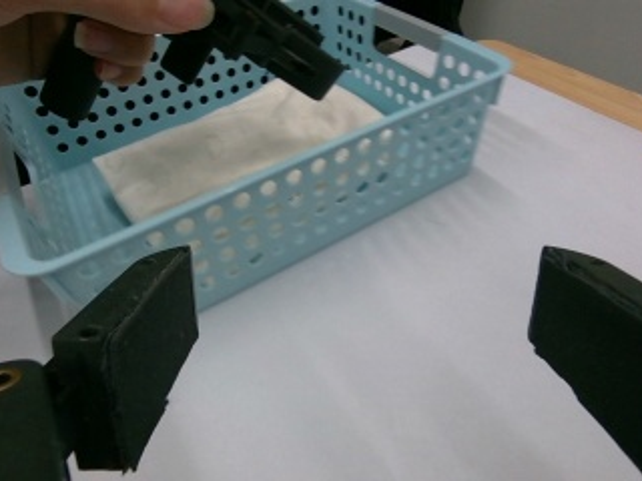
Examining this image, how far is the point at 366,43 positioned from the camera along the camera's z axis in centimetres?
37.4

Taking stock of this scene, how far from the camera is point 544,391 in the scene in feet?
0.681

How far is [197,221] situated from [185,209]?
1.2 cm

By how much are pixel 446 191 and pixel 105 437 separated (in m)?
0.282

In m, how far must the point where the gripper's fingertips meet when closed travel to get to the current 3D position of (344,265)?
0.160

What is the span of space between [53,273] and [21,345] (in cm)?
10.2

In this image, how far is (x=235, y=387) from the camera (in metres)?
0.221

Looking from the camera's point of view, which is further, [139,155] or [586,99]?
[586,99]

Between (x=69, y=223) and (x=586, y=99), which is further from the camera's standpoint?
(x=586, y=99)

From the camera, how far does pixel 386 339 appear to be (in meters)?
0.234

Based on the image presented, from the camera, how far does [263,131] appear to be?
31.2 cm

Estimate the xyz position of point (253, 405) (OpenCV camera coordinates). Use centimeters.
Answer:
(-3.3, 8.1, 21.4)

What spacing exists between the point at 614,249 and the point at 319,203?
0.184 meters

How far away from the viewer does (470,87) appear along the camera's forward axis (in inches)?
9.91

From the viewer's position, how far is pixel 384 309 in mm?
247

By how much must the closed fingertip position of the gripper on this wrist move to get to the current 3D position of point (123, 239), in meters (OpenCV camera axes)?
(-0.093, -0.007, 0.073)

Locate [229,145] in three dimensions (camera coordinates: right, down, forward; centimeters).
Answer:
(-6.5, -6.8, 31.2)

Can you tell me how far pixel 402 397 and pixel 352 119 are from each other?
0.189 m

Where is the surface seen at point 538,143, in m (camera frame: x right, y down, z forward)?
(0.174, -0.078, 0.345)

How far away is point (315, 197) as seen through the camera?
243mm

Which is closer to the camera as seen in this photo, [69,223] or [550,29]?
[69,223]

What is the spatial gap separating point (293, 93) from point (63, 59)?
15.8cm

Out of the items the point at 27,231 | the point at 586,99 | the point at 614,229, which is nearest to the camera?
the point at 27,231

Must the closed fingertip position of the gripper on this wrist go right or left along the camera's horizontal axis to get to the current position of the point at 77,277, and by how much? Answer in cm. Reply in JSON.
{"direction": "left", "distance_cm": 11.4}

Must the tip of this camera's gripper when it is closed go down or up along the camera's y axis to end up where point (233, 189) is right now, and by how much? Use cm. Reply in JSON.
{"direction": "up", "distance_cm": 3.0}

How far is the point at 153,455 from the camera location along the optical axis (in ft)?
0.660

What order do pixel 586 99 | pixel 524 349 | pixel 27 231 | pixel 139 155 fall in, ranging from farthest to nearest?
pixel 586 99, pixel 139 155, pixel 524 349, pixel 27 231
